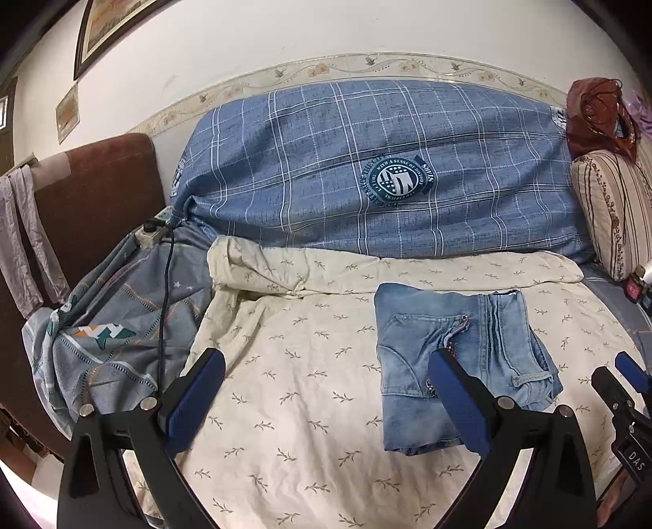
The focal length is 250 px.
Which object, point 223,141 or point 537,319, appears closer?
point 537,319

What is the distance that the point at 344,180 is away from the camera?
49.3 centimetres

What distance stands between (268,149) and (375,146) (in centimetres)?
23.9

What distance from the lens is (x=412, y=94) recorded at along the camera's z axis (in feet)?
1.431

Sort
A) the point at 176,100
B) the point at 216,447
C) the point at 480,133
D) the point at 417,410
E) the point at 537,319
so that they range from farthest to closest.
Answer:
the point at 176,100 → the point at 480,133 → the point at 537,319 → the point at 216,447 → the point at 417,410

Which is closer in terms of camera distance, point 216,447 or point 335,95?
point 216,447

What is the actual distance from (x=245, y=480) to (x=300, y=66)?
0.990m

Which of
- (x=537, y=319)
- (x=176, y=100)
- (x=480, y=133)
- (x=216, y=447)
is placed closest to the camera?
(x=216, y=447)

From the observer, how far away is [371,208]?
48.1 centimetres

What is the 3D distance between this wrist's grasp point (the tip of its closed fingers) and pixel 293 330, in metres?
0.270

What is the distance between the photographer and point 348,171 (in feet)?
1.627

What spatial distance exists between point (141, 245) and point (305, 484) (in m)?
0.585

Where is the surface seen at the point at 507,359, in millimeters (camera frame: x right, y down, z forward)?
(208, 91, 220)

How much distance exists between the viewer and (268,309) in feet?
1.447

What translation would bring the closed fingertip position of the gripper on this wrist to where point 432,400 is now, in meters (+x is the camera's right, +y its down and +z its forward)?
(0.103, 0.081, 0.072)

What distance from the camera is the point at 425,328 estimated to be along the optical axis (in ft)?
0.893

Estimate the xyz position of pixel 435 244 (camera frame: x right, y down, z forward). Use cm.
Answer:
(22.0, -7.1, 46.6)

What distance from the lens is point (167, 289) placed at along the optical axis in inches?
15.02

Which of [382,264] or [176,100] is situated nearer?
[382,264]

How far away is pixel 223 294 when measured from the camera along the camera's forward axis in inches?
16.59

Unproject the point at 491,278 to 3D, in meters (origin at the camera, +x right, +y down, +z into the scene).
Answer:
(0.318, -0.002, 0.403)

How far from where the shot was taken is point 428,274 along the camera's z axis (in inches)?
17.74

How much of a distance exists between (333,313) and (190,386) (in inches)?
13.57

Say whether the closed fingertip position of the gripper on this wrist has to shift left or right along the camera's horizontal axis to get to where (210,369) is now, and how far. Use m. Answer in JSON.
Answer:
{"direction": "left", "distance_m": 0.048}

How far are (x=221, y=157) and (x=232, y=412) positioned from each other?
510mm

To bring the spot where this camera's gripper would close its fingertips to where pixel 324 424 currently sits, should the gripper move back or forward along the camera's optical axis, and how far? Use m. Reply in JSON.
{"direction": "forward", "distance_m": 0.119}

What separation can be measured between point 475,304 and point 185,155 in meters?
0.712
